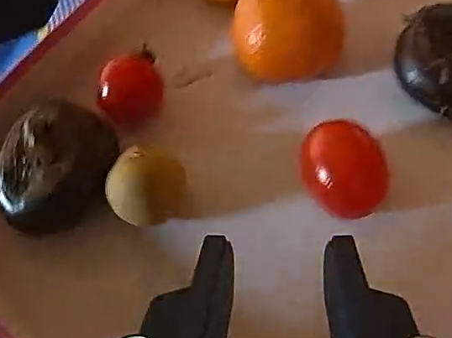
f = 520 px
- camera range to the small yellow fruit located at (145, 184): 0.151 metres
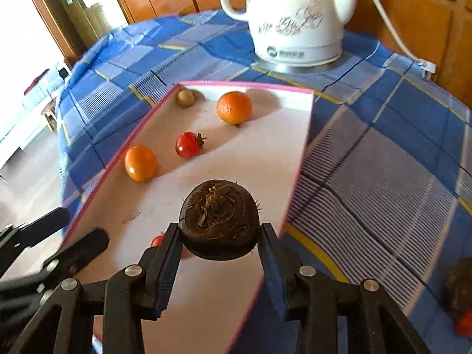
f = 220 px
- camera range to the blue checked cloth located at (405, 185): 0.160 metres
